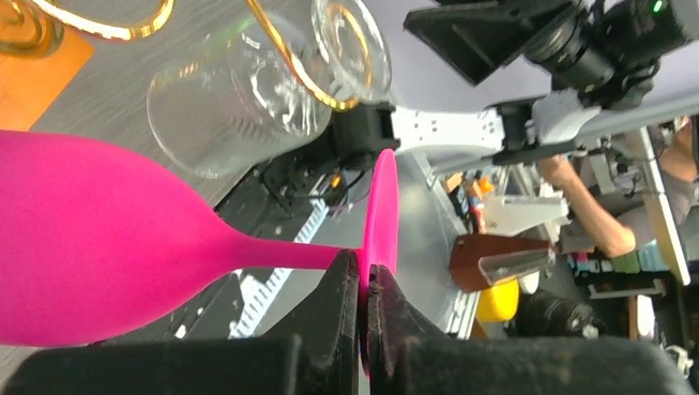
Along the viewing direction, how far away is the surface at (179, 330)? Tell me briefly.
=> Estimated at 48 centimetres.
Give the depth of the surface at (642, 119) relative to the camera. Tell me briefly.
=> About 73 centimetres.
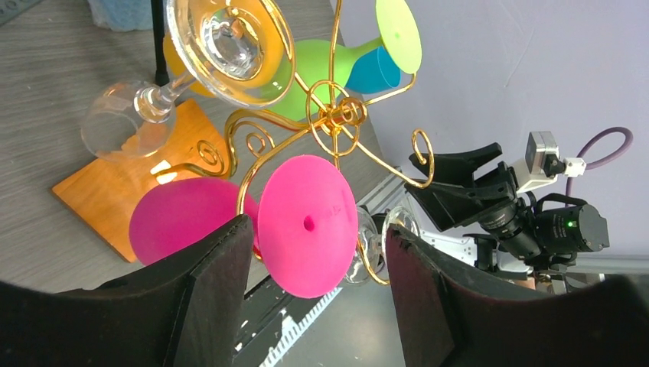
Along the viewing direction, how far away is the surface at (347, 70)? Tell me briefly.
=> Estimated at 33 centimetres.
Give the depth of the surface at (19, 60) relative to the camera. Tell me briefly.
=> About 36 centimetres.
